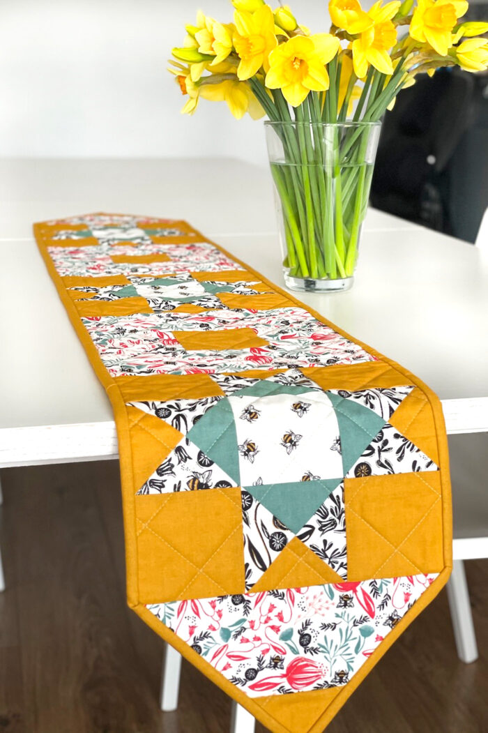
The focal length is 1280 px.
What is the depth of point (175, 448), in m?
1.141
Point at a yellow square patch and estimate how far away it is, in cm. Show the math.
Pixel: (189, 544)
Edges: (146, 602), (231, 488)
Apparent size = √((231 − 146)² + (602 − 488)²) = 142 px
Physical size ≈ 12.6 cm
Depth = focal length × physical size / apparent size = 1280 × 12.6 / 142 = 113.6 cm
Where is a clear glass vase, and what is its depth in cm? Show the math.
Pixel: (320, 198)
Edges: (317, 291), (323, 123)
Apparent size = √((323 − 317)² + (291 − 123)²) = 168 px
Physical size ≈ 20.9 cm
Depth = focal length × physical size / apparent size = 1280 × 20.9 / 168 = 159.2 cm
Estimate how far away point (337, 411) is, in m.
1.182
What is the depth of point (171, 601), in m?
1.140
